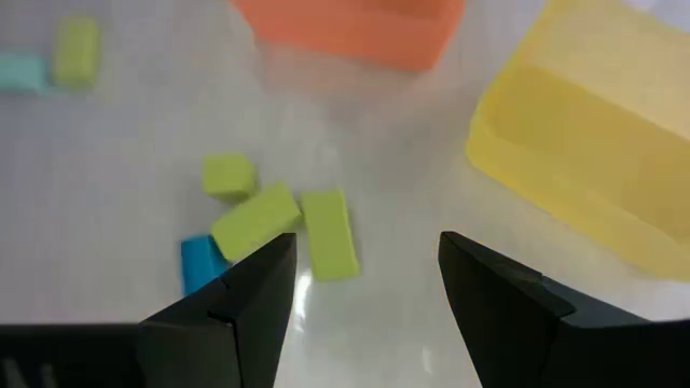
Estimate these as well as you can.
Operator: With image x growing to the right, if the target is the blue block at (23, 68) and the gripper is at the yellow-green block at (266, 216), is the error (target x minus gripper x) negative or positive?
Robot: negative
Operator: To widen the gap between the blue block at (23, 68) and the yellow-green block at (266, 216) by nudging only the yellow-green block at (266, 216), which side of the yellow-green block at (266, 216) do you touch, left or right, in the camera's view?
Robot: left
